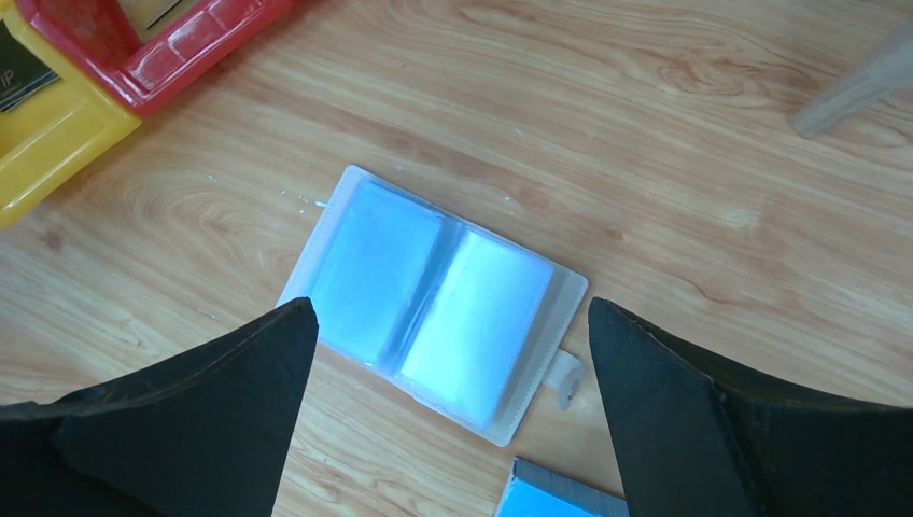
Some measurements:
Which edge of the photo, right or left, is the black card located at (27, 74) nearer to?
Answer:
left
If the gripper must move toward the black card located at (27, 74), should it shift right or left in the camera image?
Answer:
left
